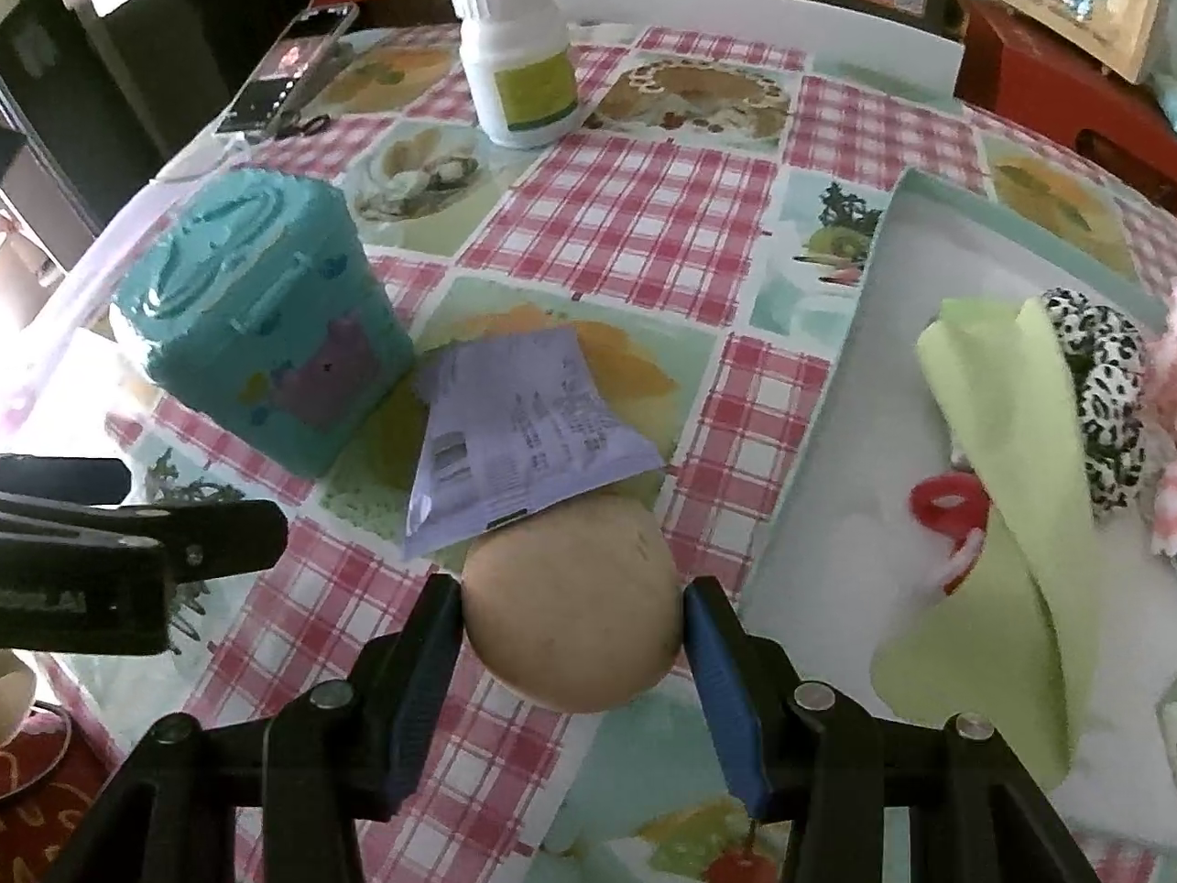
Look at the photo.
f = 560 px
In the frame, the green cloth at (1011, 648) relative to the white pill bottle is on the right.
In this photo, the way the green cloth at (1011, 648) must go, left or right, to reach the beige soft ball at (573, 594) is left.
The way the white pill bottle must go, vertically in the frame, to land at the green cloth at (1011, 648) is down.
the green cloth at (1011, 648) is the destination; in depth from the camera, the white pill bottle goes closer
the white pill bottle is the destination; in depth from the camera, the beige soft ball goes farther
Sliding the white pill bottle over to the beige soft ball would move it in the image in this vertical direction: down.
